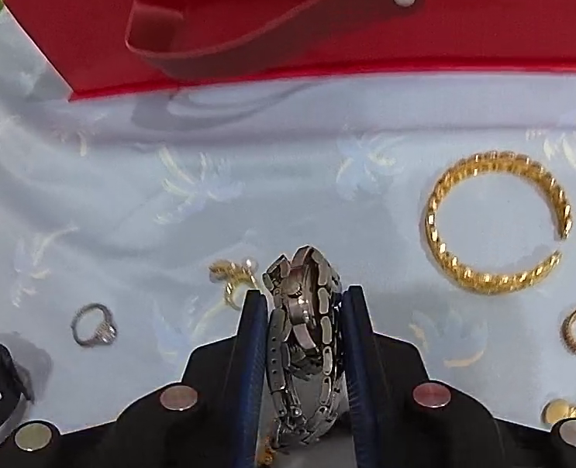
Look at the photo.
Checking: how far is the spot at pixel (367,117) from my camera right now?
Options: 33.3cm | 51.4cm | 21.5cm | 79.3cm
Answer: 21.5cm
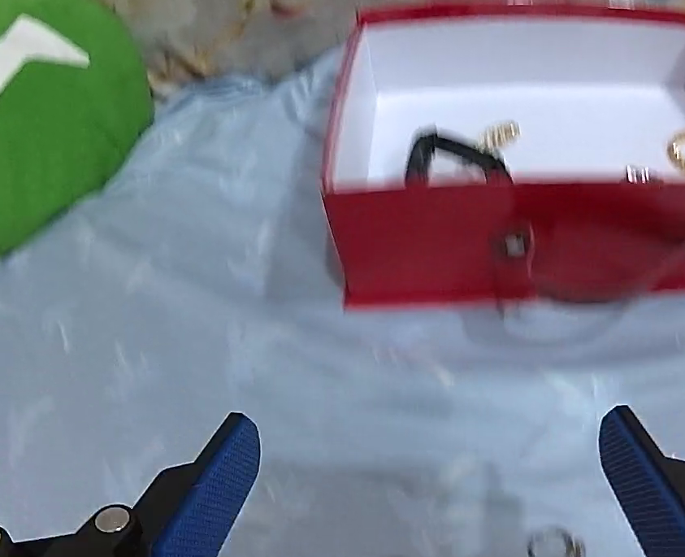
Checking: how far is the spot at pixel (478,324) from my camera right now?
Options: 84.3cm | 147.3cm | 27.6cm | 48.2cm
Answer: 27.6cm
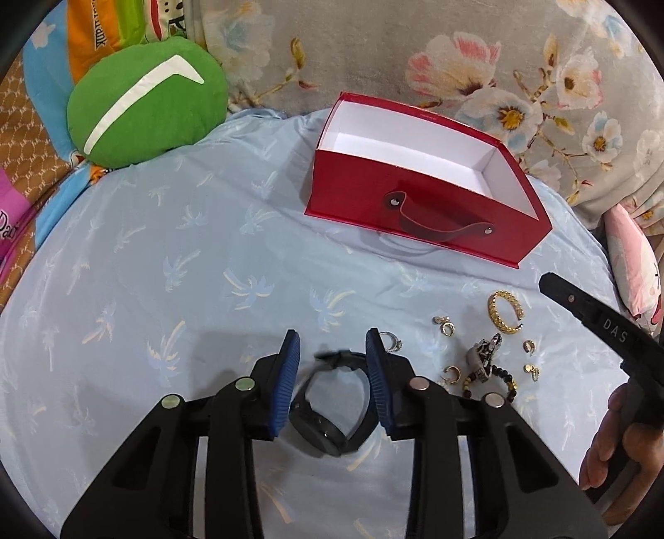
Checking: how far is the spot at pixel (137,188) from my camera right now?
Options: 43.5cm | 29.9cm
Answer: 29.9cm
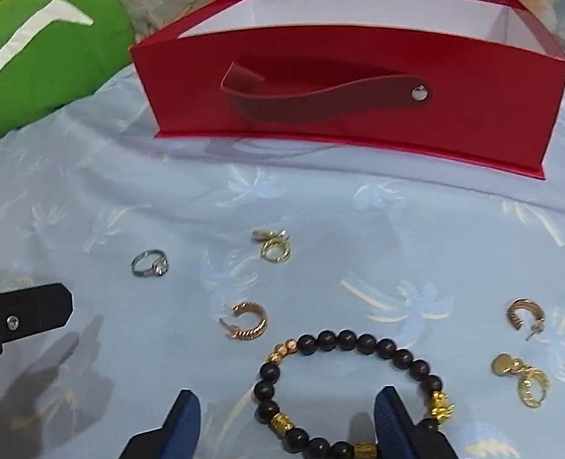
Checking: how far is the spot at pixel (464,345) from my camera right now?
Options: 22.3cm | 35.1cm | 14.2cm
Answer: 14.2cm
